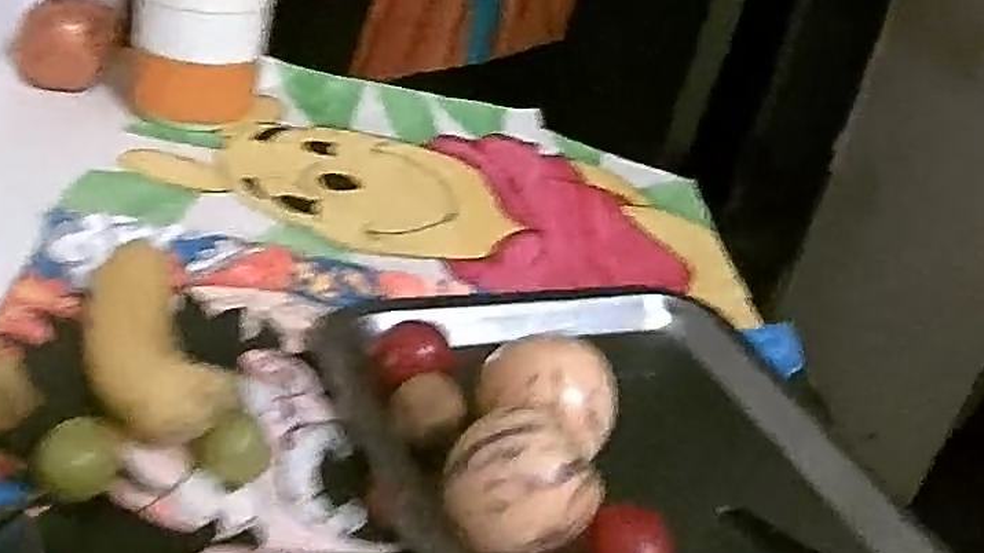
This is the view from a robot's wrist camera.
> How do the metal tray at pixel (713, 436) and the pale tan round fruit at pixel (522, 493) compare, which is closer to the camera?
The pale tan round fruit.
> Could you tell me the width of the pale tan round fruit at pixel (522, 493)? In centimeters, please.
4.9 centimeters.
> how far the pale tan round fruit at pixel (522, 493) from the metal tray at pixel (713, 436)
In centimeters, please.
14.4 centimeters.
